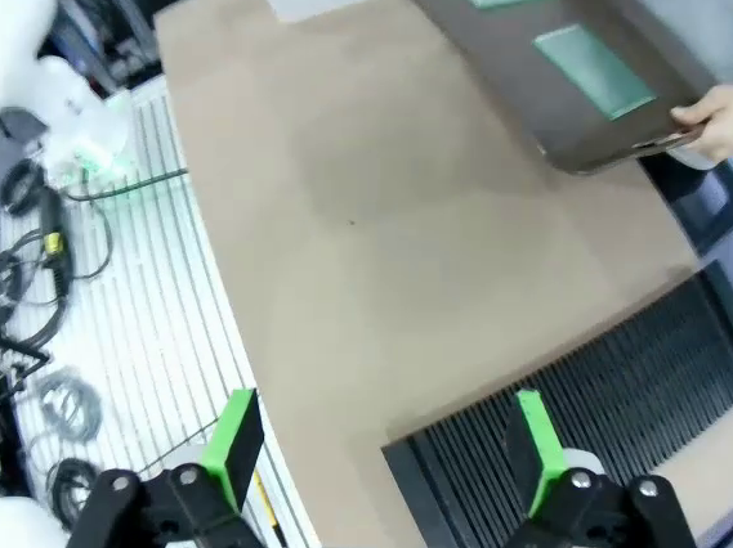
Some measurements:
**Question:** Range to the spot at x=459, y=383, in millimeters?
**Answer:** 510 mm

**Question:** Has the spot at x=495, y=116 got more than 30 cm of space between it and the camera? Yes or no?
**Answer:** yes

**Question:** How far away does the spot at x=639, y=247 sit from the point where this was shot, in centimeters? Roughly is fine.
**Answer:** 54 cm

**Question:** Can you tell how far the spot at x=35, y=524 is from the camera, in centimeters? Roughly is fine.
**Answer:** 27 cm

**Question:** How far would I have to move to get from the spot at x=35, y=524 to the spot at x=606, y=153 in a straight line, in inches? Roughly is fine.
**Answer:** 23 in

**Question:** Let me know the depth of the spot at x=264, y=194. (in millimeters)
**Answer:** 610 mm

